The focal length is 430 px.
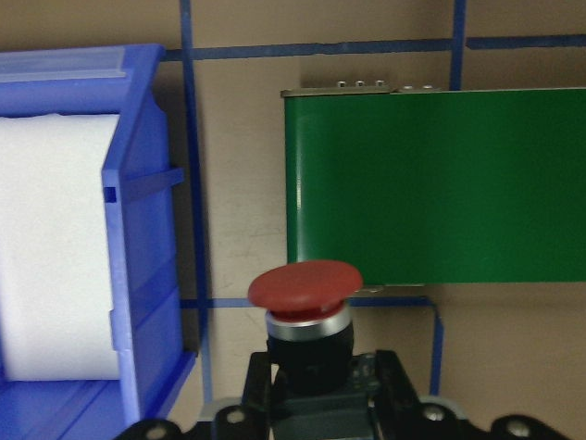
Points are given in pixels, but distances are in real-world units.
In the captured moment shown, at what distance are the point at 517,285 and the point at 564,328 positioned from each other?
2.63 inches

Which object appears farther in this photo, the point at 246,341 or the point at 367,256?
the point at 246,341

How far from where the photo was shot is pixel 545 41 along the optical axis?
1.211 ft

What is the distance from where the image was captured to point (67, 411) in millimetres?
387

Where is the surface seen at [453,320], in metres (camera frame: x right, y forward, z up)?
(0.160, 0.428, -0.101)

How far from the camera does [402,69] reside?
380 mm

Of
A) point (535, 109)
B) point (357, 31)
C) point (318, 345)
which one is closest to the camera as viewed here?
point (318, 345)

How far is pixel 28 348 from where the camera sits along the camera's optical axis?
42.9 centimetres

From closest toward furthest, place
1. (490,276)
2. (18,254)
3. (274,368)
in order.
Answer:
1. (274,368)
2. (490,276)
3. (18,254)

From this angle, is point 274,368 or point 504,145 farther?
point 504,145

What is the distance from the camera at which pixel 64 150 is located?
0.388 meters

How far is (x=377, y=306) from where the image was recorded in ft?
1.407

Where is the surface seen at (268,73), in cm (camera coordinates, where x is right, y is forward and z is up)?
(-2.2, 38.7, 13.1)

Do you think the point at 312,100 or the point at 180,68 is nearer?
the point at 312,100

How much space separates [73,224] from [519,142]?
389mm

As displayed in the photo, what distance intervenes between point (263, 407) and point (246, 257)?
30.8cm

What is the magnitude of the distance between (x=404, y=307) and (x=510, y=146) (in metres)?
0.184

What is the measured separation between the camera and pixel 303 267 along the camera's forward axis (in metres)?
0.164

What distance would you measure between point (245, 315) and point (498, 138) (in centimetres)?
28.2

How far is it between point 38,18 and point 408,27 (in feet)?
1.086

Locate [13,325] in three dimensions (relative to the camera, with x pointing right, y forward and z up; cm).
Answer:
(-27.8, 42.6, -10.5)

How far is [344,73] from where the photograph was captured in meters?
0.383

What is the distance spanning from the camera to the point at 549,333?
0.425m
